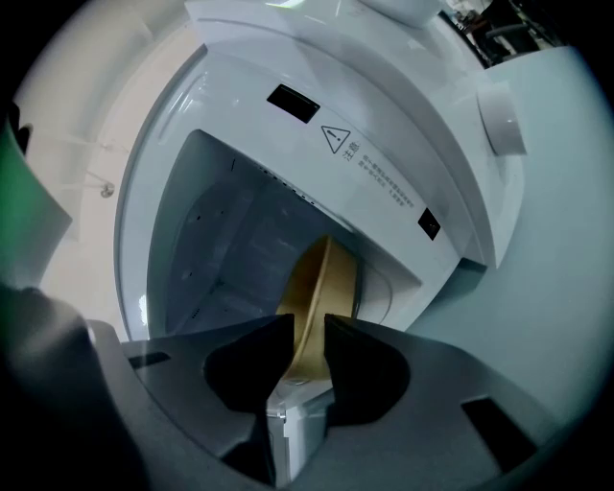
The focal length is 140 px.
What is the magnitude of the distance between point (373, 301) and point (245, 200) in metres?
0.286

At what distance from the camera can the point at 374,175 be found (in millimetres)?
65

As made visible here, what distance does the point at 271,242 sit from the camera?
334 millimetres

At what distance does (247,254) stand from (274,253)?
6.5 cm

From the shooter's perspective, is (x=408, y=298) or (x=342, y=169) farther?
(x=408, y=298)

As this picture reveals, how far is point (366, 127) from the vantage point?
0.055 metres

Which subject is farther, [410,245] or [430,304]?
[430,304]

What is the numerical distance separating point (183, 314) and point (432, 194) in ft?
1.152

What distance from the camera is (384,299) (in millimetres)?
120

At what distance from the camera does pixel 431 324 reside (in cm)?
10.3

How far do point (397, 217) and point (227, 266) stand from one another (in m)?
0.366

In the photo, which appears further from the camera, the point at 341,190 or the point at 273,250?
the point at 273,250

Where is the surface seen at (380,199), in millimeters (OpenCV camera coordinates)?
(37, -23, 69)

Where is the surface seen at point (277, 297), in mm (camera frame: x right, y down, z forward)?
(-85, 142, 373)

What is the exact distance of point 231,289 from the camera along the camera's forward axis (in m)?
0.343

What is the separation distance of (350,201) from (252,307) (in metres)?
0.376

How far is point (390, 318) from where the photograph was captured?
106mm

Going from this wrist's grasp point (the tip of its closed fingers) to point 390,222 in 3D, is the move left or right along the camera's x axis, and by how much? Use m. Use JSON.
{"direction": "right", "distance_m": 0.052}

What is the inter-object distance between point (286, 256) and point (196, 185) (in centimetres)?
28.0

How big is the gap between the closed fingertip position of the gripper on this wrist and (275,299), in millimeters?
295

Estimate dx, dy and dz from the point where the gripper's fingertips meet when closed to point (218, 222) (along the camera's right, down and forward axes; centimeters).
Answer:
(-15.0, -9.2, 11.9)

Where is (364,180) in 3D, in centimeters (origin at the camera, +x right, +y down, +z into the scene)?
(2.7, -3.1, 6.5)

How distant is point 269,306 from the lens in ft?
1.212

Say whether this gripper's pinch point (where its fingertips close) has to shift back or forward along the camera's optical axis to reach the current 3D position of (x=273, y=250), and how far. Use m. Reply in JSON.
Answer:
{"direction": "forward", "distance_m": 0.234}

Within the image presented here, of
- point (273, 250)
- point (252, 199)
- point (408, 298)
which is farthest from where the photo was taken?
point (273, 250)

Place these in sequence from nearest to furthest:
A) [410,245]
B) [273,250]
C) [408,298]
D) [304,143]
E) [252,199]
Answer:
[304,143] → [410,245] → [408,298] → [252,199] → [273,250]

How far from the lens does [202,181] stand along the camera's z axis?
83 millimetres
